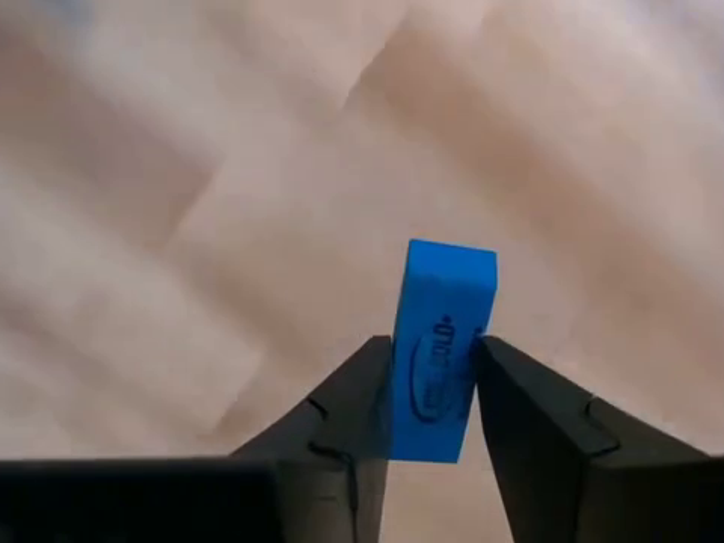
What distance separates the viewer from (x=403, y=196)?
172 millimetres

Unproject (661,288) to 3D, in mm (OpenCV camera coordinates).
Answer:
(117, 7, 184)

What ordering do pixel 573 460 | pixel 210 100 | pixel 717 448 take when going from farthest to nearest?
1. pixel 717 448
2. pixel 210 100
3. pixel 573 460

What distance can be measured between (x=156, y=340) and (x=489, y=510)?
5.46 inches

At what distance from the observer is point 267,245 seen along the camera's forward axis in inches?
6.70

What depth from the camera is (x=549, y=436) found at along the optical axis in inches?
2.67

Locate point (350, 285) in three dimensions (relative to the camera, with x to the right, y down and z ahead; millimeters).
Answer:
(-4, 5, 174)

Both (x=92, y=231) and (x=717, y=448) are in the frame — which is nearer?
(x=92, y=231)

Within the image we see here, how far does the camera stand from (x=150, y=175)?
0.541ft

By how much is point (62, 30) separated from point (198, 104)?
0.149ft

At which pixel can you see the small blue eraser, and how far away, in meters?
(447, 347), 0.103 meters

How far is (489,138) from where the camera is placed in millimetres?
172

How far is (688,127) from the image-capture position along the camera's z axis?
7.01 inches

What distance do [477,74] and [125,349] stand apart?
153 mm

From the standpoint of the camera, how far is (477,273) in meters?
0.100

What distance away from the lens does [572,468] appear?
61 millimetres

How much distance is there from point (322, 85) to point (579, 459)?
0.469 ft

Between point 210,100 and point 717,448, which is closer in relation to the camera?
point 210,100
